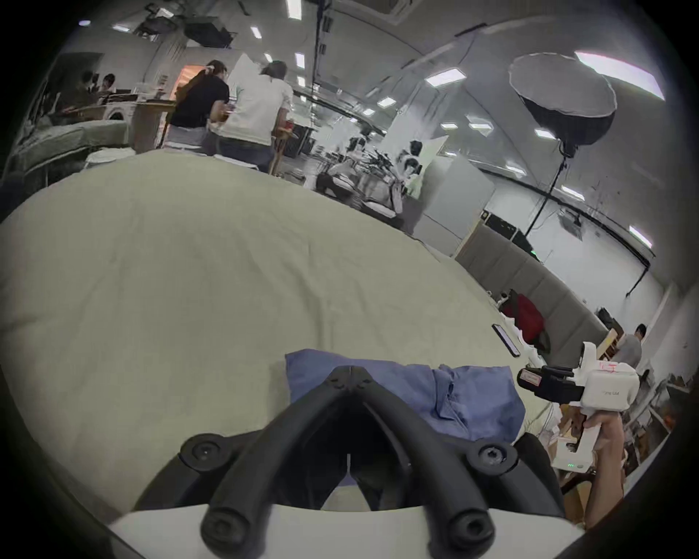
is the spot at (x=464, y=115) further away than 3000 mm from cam yes
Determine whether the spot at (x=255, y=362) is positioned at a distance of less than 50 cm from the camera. yes
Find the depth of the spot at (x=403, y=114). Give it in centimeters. 443 cm
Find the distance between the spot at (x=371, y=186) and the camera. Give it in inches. 158 in
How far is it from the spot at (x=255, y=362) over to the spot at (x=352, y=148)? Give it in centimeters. 384 cm
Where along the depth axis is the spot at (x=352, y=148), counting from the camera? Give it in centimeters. 318 cm
